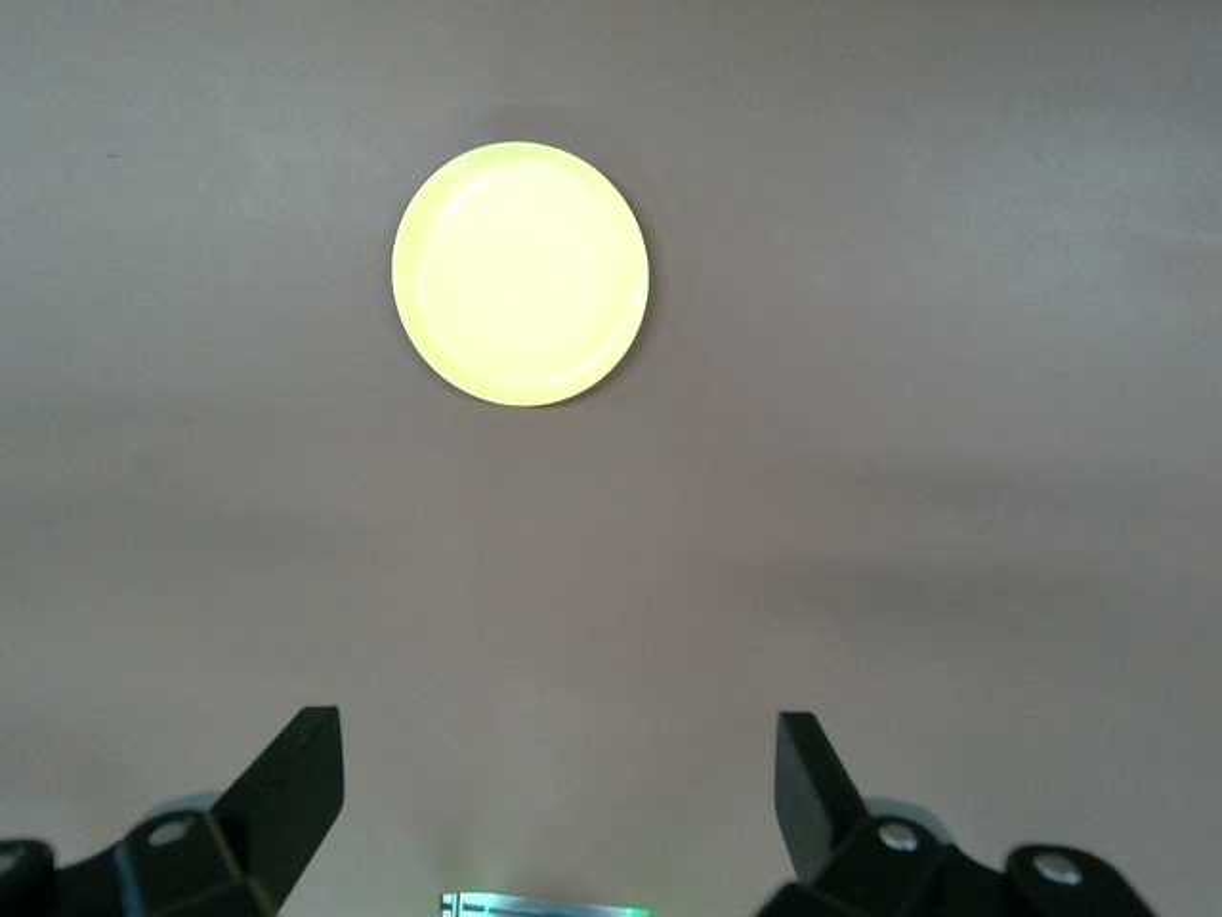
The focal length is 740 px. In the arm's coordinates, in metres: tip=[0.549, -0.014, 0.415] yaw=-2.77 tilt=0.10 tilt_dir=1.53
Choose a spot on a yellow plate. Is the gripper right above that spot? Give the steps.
Yellow plate: pixel (520, 272)
Going straight down, the gripper lands at: (618, 424)
Error right in the image ≈ -0.071 m
Error up in the image ≈ 0.115 m
Image right, in the arm's axes = (cos(yaw), sin(yaw)) = (cos(-2.77), sin(-2.77)) = (-0.932, -0.363)
Image up, in the arm's axes = (-sin(yaw), cos(yaw)) = (0.363, -0.932)
Move = error right × image right + error up × image up = -0.071 × (-0.932, -0.363) + 0.115 × (0.363, -0.932) = (0.108, -0.081) m
New position = tip + move = (0.549, -0.014) + (0.108, -0.081) = (0.657, -0.095) m
Distance to move = √(0.108² + (-0.081)²) = 0.135 m
Lined up (within 0.02 m)? 0.135 ≥ 0.02, so no
